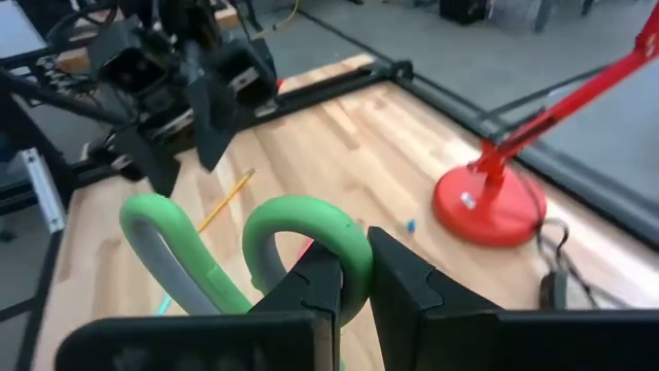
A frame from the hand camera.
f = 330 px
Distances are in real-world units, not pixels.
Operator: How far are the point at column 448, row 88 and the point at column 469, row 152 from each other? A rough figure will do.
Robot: about 2.03 m
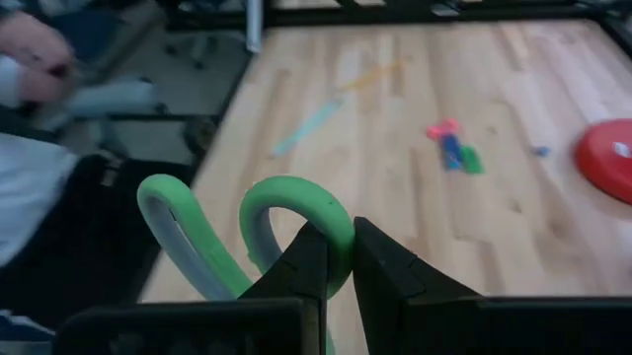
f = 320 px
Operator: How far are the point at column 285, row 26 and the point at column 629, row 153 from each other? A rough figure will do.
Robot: about 0.70 m
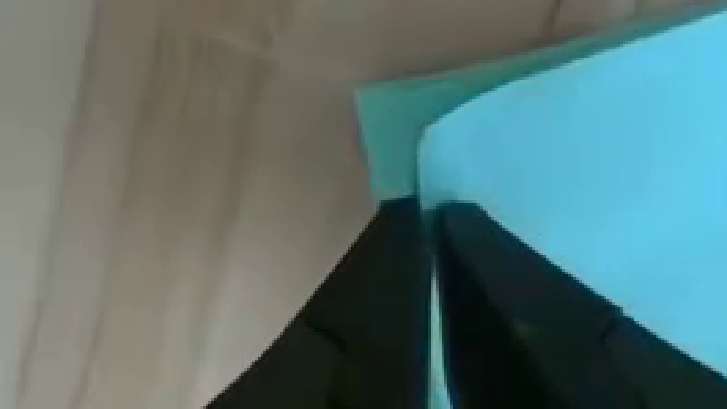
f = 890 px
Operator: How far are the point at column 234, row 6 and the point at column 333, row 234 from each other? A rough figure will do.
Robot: about 0.04 m
